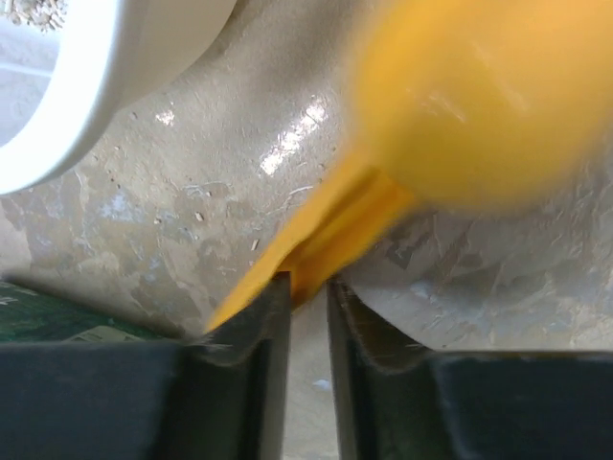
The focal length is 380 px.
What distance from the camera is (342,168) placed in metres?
0.13

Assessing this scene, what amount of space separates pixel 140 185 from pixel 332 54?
10.6 centimetres

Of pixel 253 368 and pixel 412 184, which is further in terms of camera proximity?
pixel 412 184

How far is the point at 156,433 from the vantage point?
39mm

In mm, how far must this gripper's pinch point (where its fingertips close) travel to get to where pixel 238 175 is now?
51

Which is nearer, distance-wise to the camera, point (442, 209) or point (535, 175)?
point (535, 175)

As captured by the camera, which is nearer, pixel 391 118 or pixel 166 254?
pixel 391 118

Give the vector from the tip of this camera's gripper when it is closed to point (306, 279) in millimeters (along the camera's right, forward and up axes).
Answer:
(-2, 0, 1)

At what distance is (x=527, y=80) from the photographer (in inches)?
3.49

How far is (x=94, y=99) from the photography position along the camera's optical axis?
0.06 m

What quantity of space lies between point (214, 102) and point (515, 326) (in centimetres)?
14.0

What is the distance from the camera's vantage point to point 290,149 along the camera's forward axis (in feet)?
0.46

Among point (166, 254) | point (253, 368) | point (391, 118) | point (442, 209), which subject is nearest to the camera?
point (253, 368)

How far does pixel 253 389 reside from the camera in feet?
0.26

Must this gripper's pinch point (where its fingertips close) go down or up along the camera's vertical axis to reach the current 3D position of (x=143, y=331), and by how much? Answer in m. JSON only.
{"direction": "down", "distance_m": 0.034}

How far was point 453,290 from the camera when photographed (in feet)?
0.46

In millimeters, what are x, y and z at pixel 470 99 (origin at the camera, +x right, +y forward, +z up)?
(38, 92, 34)

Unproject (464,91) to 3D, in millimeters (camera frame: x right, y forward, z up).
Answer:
(37, 92, 35)

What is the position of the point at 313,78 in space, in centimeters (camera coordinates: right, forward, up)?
(0.0, 12.6, 5.3)

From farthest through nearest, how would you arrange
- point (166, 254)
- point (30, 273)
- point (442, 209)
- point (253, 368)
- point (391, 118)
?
1. point (30, 273)
2. point (166, 254)
3. point (442, 209)
4. point (391, 118)
5. point (253, 368)

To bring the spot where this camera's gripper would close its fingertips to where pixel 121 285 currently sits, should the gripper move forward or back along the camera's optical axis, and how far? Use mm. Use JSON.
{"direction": "forward", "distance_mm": 58}

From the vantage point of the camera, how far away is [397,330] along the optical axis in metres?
0.09

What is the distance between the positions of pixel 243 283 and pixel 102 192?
84 millimetres

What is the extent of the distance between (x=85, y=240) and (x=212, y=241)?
0.08 metres

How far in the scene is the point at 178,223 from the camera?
0.569 feet

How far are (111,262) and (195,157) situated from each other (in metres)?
0.09

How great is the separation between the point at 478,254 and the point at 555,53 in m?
0.07
